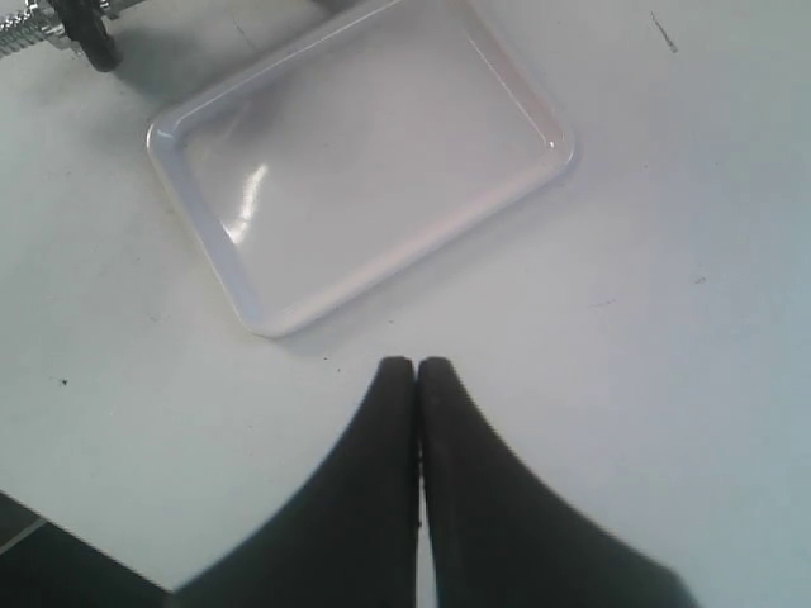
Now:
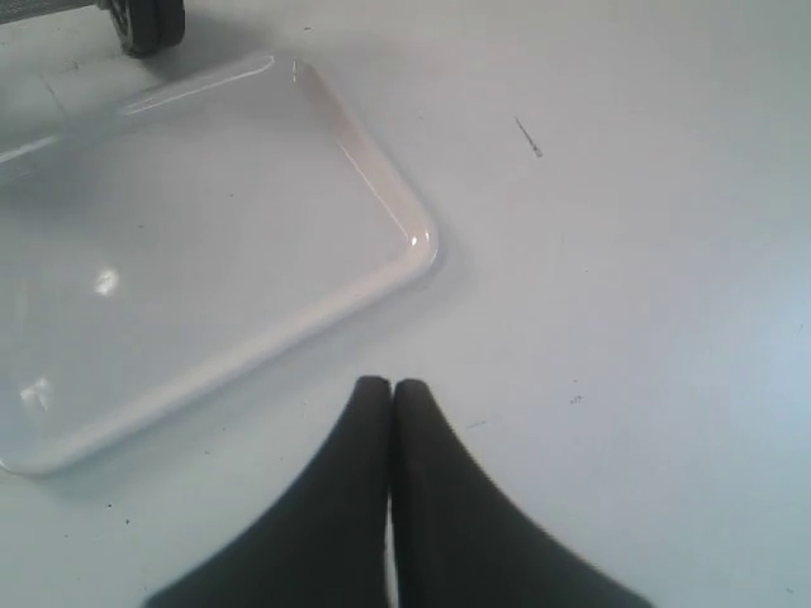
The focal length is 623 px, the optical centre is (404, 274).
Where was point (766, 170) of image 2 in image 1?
out of view
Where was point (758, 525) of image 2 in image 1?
out of view
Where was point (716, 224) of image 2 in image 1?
out of view
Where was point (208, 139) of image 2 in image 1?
[371, 64]
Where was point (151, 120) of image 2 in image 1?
[323, 50]
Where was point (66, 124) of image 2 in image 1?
[258, 59]
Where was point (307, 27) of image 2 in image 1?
out of view
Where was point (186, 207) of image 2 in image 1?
[358, 125]
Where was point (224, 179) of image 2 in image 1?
[387, 99]
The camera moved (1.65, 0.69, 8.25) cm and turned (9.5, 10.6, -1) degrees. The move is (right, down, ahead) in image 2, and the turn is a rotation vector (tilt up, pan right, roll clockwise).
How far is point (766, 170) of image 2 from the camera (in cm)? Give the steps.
Same point in image 1: out of view, so can't triangulate
Depth ≈ 47.5 cm
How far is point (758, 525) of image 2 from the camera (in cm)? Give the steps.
Same point in image 1: out of view, so can't triangulate
Depth ≈ 35.0 cm
